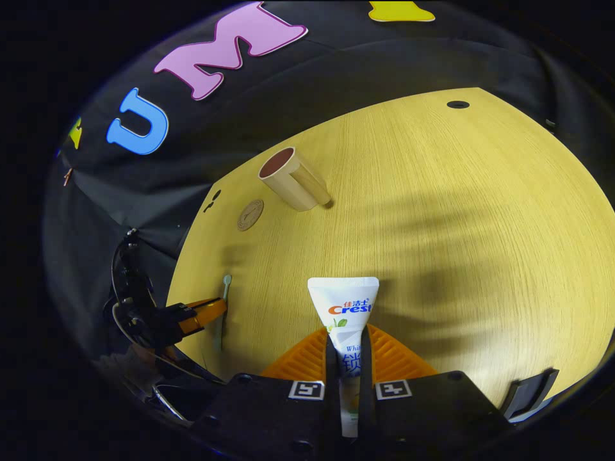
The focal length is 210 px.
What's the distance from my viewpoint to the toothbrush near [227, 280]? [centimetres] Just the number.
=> 41
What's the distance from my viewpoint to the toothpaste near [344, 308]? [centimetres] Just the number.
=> 11
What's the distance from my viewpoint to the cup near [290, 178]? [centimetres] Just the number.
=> 30
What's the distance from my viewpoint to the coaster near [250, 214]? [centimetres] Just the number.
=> 49
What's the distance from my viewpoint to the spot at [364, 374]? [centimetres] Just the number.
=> 7
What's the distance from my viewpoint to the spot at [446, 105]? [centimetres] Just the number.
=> 30
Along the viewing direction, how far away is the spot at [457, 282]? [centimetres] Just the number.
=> 16
